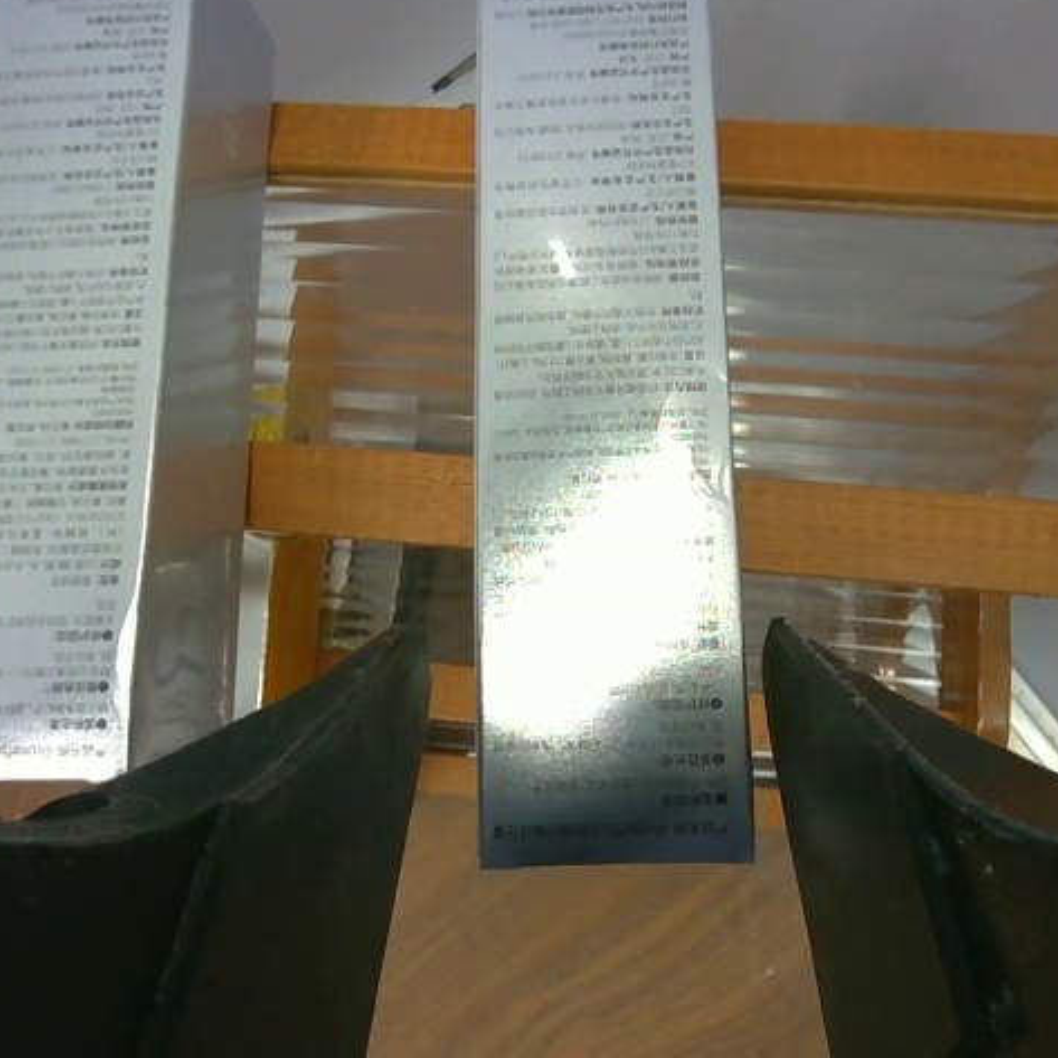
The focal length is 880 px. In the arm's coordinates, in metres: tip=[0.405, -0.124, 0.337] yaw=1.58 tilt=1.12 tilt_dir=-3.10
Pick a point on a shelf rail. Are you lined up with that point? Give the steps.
Shelf rail: pixel (942, 164)
Spot straight below the gripper: (593, 640)
Error right in the picture ≈ 0.077 m
Error up in the picture ≈ 0.110 m
Picture right, in the arm's axes = (cos(yaw), sin(yaw)) = (cos(1.58), sin(1.58)) = (-0.009, 1.000)
Picture up, in the arm's axes = (-sin(yaw), cos(yaw)) = (-1.000, -0.009)
Move = error right × picture right + error up × picture up = 0.077 × (-0.009, 1.000) + 0.110 × (-1.000, -0.009) = (-0.111, 0.076) m
Target = tip + move = (0.405, -0.124) + (-0.111, 0.076) = (0.294, -0.048) m
Length of the move = √((-0.111)² + 0.076²) = 0.135 m
Lined up (within 0.02 m)? 0.135 ≥ 0.02, so no
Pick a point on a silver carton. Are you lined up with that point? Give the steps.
Silver carton: pixel (618, 432)
Spot straight below the gripper: (593, 640)
Error right in the picture ≈ 0.004 m
Error up in the picture ≈ 0.034 m
Picture right, in the arm's axes = (cos(yaw), sin(yaw)) = (cos(1.58), sin(1.58)) = (-0.009, 1.000)
Picture up, in the arm's axes = (-sin(yaw), cos(yaw)) = (-1.000, -0.009)
Move = error right × picture right + error up × picture up = 0.004 × (-0.009, 1.000) + 0.034 × (-1.000, -0.009) = (-0.034, 0.004) m
Target = tip + move = (0.405, -0.124) + (-0.034, 0.004) = (0.371, -0.120) m
Length of the move = √((-0.034)² + 0.004²) = 0.034 m
Lined up (within 0.02 m)? 0.034 ≥ 0.02, so no
